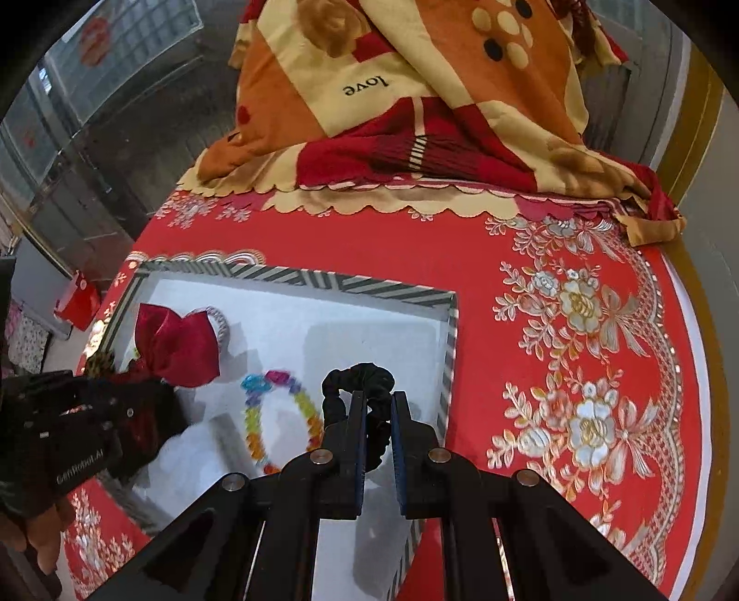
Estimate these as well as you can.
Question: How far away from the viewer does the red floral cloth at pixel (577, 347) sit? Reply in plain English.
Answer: The camera is 7.2 inches from the red floral cloth at pixel (577, 347).

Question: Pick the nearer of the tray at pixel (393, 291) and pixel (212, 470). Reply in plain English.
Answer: Pixel (212, 470) is in front.

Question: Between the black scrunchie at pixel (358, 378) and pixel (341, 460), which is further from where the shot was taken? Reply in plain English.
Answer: I'd go with the black scrunchie at pixel (358, 378).

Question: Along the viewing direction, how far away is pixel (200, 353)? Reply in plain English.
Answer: Looks like 5.9 inches.

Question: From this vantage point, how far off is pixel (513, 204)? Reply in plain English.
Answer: 9.9 inches.

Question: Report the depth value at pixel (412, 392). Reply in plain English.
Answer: Roughly 7.1 inches from the viewpoint.

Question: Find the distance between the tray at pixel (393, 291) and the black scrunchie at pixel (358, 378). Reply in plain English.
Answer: Approximately 2.9 inches.

